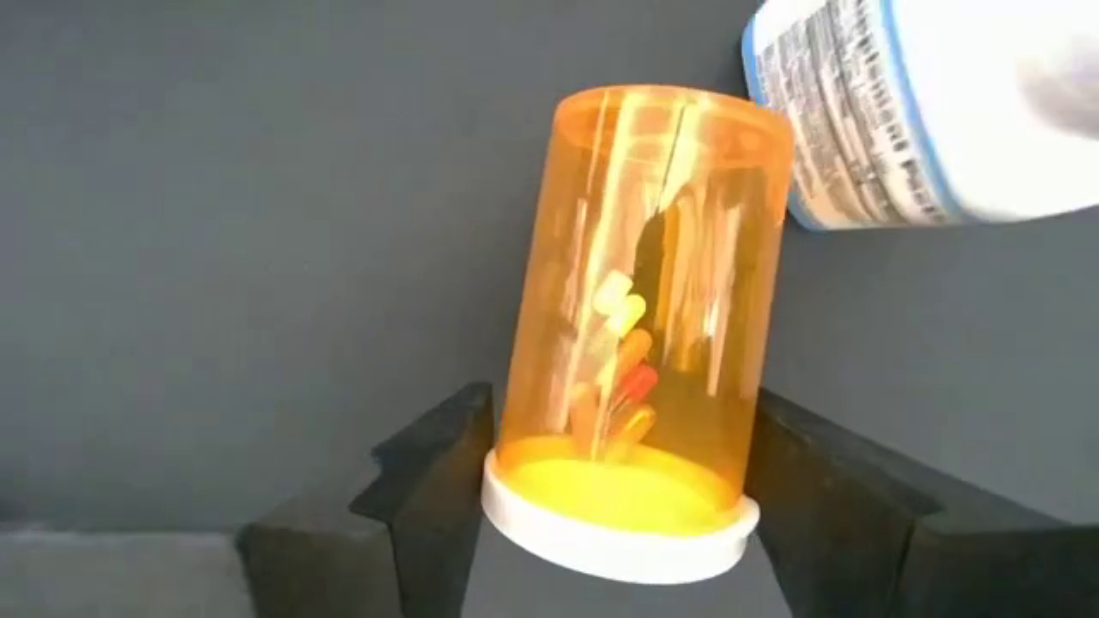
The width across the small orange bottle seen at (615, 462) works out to 3.7 centimeters.
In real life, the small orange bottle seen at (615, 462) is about 6.7 centimeters long.
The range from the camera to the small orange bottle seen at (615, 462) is 7.7 centimeters.
